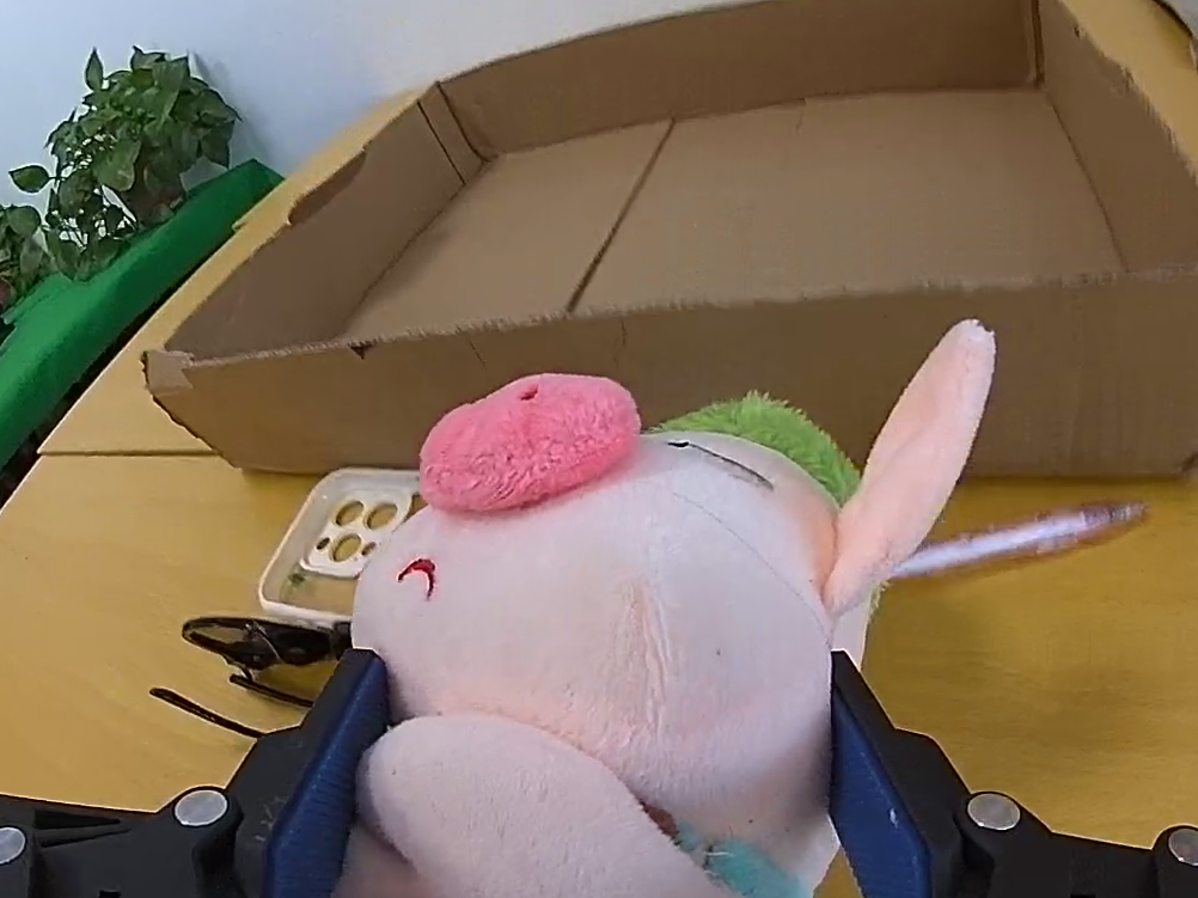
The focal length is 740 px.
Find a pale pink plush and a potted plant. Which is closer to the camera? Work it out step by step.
Pale pink plush: pixel (538, 438), depth ≈ 11.2 cm
Potted plant: pixel (146, 120), depth ≈ 100.9 cm
Depths: 11.2 < 100.9
Answer: pale pink plush
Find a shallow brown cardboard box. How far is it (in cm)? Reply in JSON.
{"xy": [770, 195], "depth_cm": 36.9}
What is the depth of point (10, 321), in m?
1.351
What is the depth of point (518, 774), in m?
0.082
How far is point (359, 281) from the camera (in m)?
0.449
